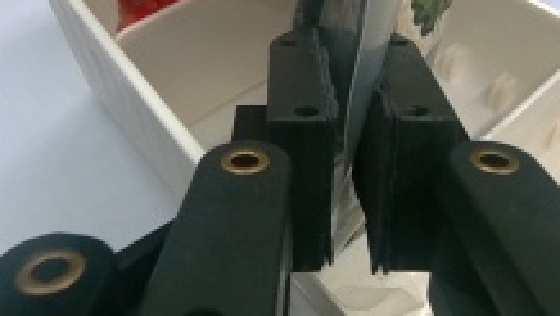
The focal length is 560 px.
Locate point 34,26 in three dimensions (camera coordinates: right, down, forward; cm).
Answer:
(-12.7, -6.8, 28.8)

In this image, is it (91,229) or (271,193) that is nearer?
(271,193)

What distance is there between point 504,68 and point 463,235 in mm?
164

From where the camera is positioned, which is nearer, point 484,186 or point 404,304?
point 484,186

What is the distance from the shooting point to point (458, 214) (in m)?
0.07

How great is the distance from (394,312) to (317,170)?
0.11 metres

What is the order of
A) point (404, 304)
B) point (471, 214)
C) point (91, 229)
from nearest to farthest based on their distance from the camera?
1. point (471, 214)
2. point (404, 304)
3. point (91, 229)

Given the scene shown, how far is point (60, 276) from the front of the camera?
63 millimetres

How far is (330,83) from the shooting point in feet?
0.31

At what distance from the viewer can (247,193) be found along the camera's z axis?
7.2 centimetres

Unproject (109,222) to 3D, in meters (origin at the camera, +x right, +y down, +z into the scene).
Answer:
(-0.062, 0.023, 0.210)

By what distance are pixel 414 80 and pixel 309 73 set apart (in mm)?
18

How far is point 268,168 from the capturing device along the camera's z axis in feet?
0.25

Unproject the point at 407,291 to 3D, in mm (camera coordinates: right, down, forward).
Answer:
(41, 43, 184)

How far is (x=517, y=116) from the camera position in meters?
0.18

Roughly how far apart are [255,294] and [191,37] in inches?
5.88

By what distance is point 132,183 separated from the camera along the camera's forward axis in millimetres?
220

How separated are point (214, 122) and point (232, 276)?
171mm

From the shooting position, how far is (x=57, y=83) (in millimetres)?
260

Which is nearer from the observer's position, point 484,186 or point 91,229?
point 484,186

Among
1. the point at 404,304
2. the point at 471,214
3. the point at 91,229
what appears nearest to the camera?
the point at 471,214

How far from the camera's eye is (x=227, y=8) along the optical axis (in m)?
0.20

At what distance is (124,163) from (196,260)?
0.17 metres
